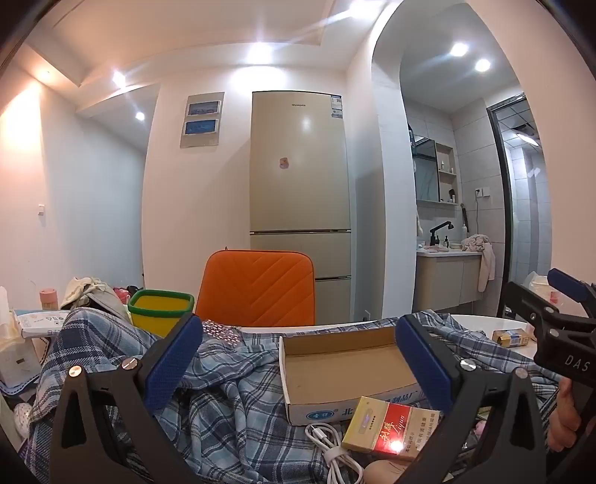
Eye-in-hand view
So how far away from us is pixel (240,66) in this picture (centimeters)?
It's roughly 151.6 centimeters from the lens.
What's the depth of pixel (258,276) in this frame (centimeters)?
That's 63.4 centimeters.
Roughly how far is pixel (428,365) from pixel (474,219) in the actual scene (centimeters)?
My estimate is 236.3 centimeters.
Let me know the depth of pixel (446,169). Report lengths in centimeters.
Pixel (446,169) sits about 177.7 centimeters away.
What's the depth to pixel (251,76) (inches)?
Roughly 60.7 inches from the viewpoint.
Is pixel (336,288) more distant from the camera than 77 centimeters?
Yep
